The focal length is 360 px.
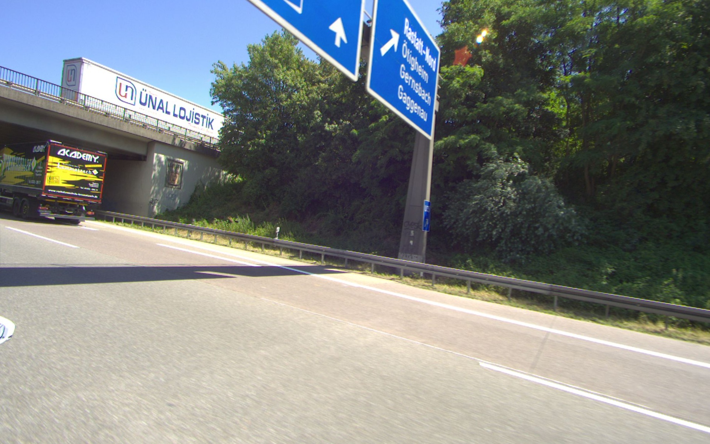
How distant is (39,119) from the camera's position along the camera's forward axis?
2245 centimetres

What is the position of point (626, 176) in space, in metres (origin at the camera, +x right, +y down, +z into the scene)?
(12.03, -2.39, 16.27)

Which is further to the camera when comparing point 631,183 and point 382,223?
point 382,223

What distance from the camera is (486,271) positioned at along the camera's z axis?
14.9 meters

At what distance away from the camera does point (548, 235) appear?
14489mm

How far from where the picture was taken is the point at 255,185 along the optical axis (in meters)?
25.9

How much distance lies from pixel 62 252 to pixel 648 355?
1387cm

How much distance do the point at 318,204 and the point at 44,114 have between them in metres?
17.5

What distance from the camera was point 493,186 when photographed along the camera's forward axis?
15.9 meters

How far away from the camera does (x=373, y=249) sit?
59.7 feet

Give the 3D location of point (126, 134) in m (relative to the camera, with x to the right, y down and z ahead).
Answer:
(-16.68, -6.77, 26.45)

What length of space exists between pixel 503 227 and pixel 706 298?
657 centimetres

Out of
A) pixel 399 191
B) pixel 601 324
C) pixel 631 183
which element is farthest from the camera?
pixel 399 191

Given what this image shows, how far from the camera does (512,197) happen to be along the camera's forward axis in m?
15.4

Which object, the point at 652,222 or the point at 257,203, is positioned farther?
the point at 257,203

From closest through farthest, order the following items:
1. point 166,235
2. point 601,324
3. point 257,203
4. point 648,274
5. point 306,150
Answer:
1. point 601,324
2. point 648,274
3. point 166,235
4. point 306,150
5. point 257,203

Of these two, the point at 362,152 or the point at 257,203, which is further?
the point at 257,203

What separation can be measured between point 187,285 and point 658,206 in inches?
704

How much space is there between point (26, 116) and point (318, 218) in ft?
60.2

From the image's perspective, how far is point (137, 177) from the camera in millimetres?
28967

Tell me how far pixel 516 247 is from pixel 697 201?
6.98 m

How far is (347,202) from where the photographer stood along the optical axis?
22769mm

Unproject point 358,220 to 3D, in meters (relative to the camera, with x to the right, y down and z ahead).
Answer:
(0.14, -0.65, 21.48)
